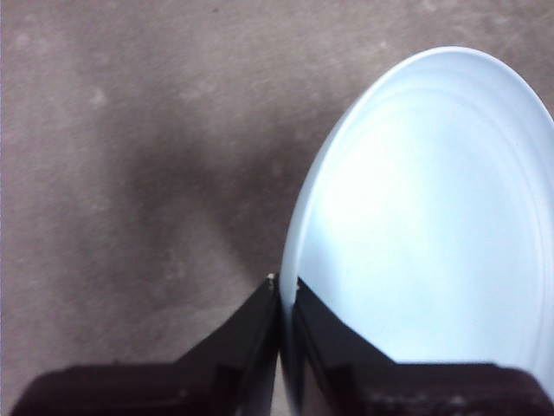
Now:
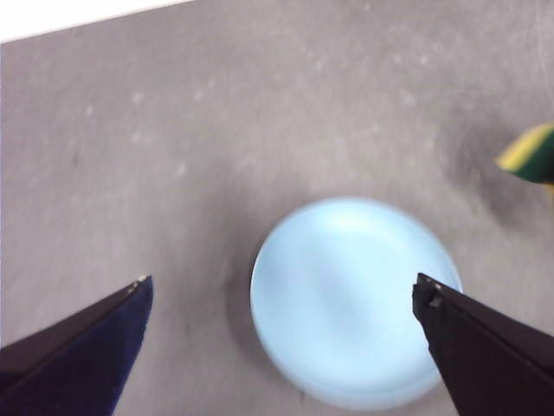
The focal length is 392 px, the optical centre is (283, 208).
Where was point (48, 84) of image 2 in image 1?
out of view
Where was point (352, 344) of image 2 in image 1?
hidden
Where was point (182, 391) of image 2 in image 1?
out of view
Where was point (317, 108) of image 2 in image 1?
[304, 7]
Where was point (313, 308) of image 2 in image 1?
hidden
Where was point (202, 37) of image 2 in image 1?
out of view
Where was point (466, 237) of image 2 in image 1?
hidden
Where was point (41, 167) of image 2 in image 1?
out of view
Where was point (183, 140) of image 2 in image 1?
[100, 48]
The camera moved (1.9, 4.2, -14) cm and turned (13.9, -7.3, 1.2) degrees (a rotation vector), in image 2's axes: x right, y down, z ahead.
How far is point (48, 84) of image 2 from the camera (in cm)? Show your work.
Same point in image 1: out of view, so can't triangulate
Depth ≈ 55.6 cm
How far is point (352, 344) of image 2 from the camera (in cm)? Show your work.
Same point in image 1: hidden, so can't triangulate
Depth ≈ 37.1 cm
